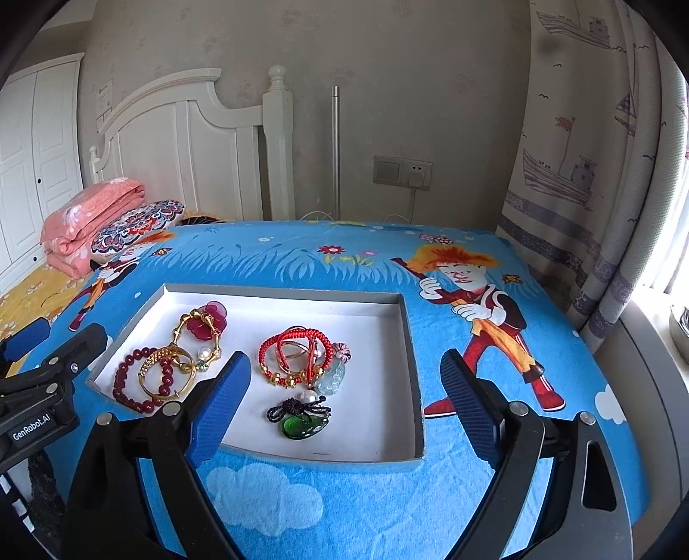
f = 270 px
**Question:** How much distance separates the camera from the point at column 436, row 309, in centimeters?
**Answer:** Its depth is about 29.8 centimeters.

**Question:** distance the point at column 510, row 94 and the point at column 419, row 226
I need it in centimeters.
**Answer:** They're about 53.3 centimeters apart.

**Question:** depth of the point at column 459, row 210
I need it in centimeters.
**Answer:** Depth: 74.3 centimeters.

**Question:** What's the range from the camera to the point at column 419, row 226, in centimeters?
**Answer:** Close to 51.6 centimeters.

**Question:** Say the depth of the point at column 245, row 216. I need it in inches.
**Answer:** The depth is 35.6 inches.

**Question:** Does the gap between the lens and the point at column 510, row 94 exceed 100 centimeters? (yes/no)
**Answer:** No

